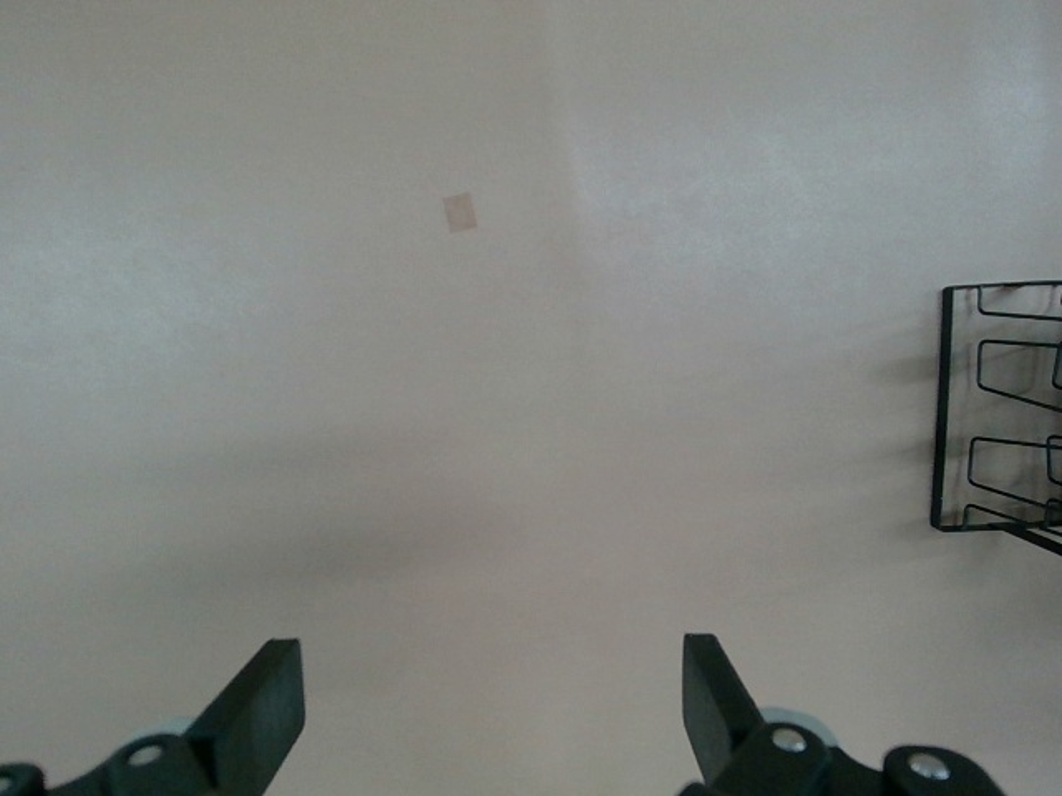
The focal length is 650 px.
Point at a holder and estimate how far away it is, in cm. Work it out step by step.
Location: (996, 417)
Opposite edges: (995, 284), (995, 529)
Size in pixels = 529 - 284 = 245 px
Real size: about 22.9 cm
Depth = focal length * real size / size in pixels = 650 * 22.9 / 245 = 60.8 cm
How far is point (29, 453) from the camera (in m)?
0.574
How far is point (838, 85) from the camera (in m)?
0.543
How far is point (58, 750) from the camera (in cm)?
61.6
